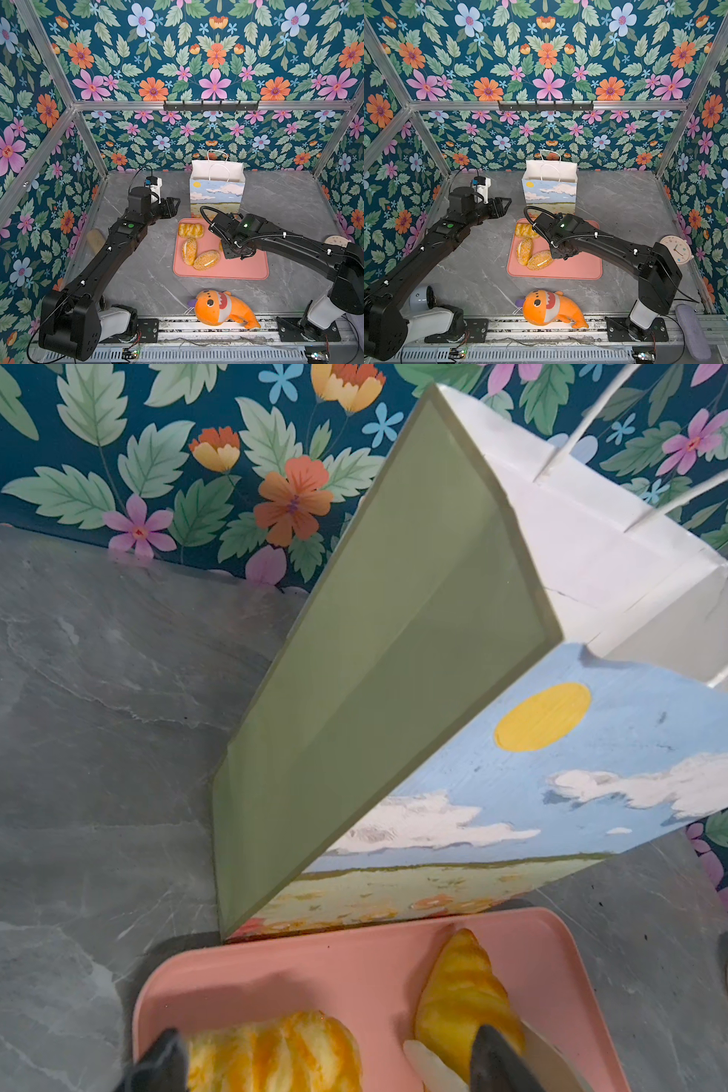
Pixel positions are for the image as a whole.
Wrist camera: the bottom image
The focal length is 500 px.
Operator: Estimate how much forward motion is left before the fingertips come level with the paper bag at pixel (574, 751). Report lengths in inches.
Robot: 4 in
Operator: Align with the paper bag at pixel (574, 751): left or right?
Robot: Right
